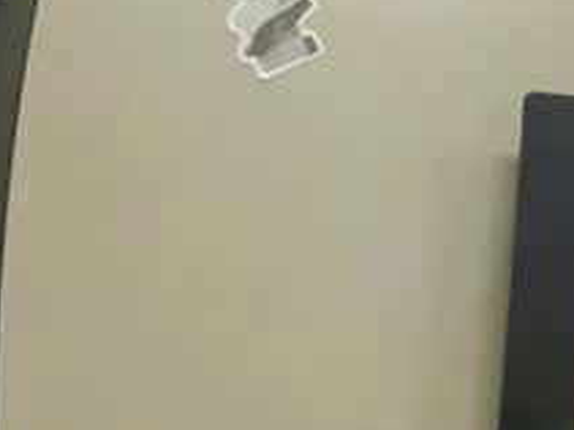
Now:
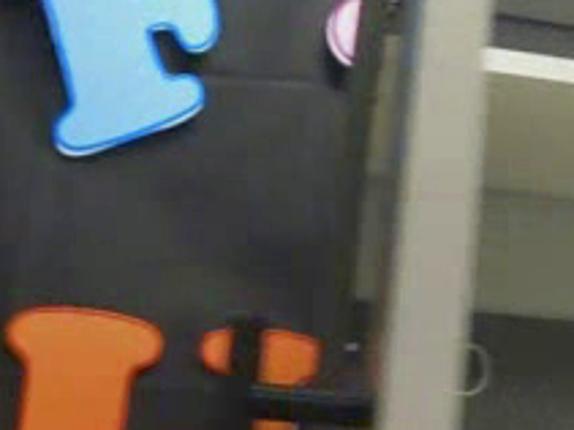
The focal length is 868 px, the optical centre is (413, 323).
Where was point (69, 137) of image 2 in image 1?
out of view
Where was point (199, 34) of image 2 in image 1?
out of view
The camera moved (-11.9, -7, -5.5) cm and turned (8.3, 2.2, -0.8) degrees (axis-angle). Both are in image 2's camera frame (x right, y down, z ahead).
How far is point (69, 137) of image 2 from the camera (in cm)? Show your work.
Match in image 1: out of view, so can't triangulate
Estimated depth ≈ 73.7 cm
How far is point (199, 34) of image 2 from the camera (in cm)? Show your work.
Match in image 1: out of view, so can't triangulate
Estimated depth ≈ 76.5 cm
